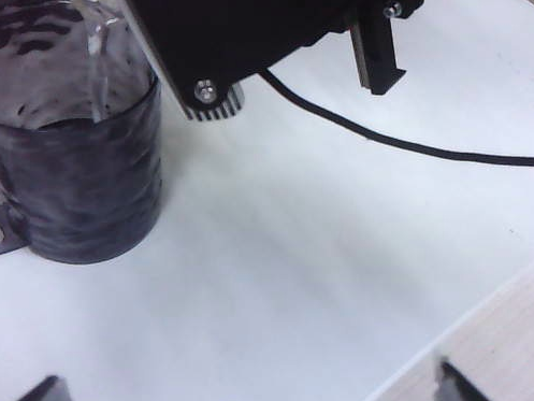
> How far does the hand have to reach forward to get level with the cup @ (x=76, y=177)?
4.0 in from the fingertips.
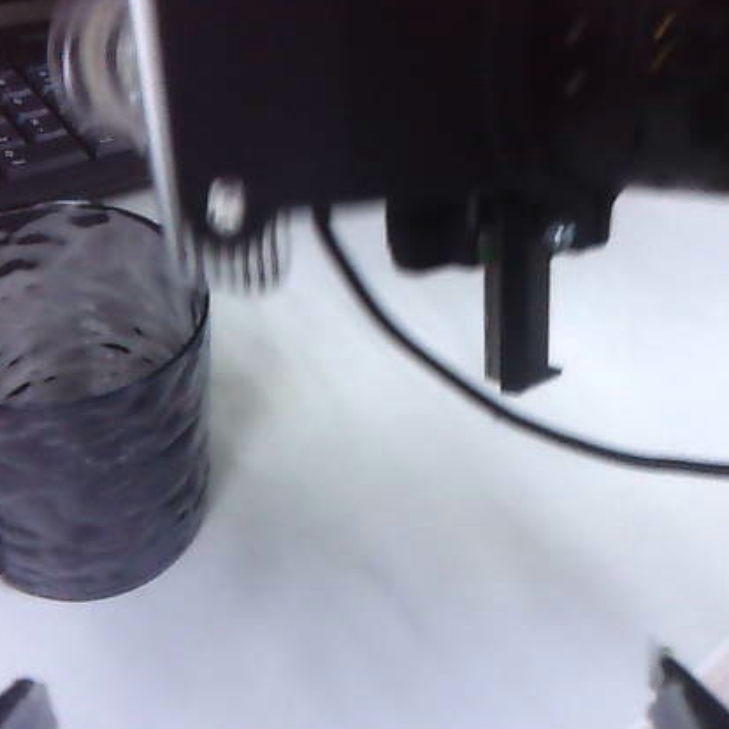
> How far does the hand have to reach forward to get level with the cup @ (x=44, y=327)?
6.4 in from the fingertips.
